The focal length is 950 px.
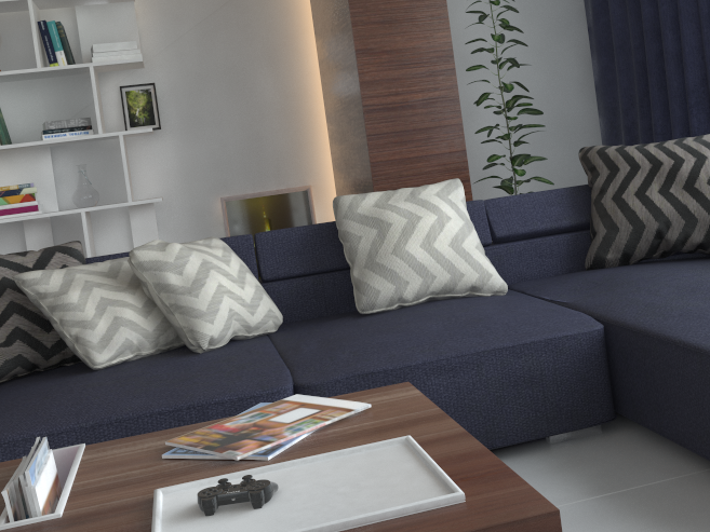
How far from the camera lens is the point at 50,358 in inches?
114

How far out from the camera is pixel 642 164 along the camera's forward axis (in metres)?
3.29

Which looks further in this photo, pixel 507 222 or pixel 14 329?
pixel 507 222

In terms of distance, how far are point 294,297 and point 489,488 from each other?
1944 millimetres

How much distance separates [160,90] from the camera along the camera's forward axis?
519 centimetres

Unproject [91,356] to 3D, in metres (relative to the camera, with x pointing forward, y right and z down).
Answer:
(2.70, -0.71, 0.24)

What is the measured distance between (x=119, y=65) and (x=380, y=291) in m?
2.55

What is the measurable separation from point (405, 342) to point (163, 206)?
9.79ft

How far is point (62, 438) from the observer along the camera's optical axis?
7.41ft

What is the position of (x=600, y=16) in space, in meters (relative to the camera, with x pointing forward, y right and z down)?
(5.27, 1.40, -1.42)

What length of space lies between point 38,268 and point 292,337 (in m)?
0.79

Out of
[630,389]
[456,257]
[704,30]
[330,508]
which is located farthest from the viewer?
[704,30]

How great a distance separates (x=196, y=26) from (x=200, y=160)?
0.73m

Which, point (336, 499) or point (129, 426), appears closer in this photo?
point (336, 499)

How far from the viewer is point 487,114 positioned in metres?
5.41

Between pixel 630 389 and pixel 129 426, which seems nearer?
pixel 129 426

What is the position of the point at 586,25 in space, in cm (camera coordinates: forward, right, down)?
(547, 137, -142)

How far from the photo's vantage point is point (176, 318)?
2820 millimetres

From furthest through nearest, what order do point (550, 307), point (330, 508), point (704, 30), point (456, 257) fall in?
point (704, 30)
point (456, 257)
point (550, 307)
point (330, 508)

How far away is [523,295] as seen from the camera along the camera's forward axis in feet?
10.1

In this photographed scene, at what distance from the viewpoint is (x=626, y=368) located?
8.11ft

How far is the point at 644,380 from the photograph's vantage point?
238cm

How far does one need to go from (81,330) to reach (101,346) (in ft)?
0.25
